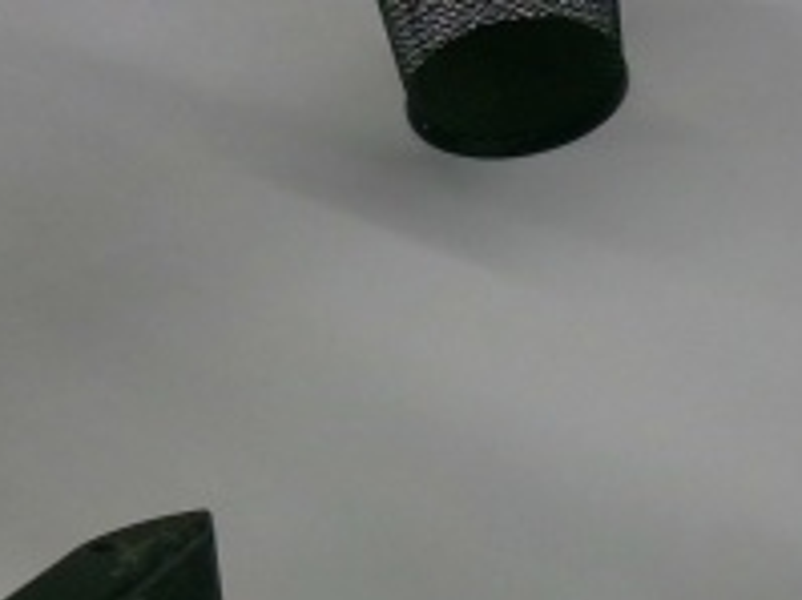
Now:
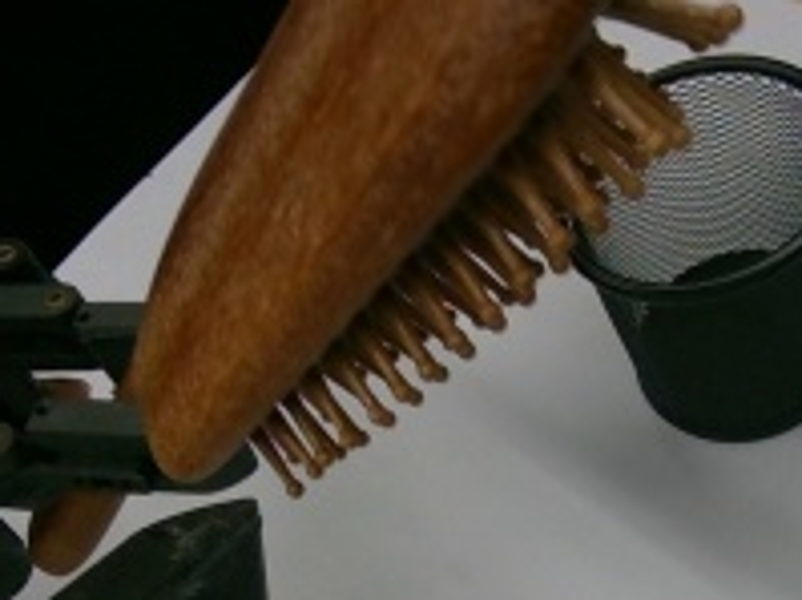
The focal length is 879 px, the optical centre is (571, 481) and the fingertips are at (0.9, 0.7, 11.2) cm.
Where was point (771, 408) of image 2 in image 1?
[541, 124]
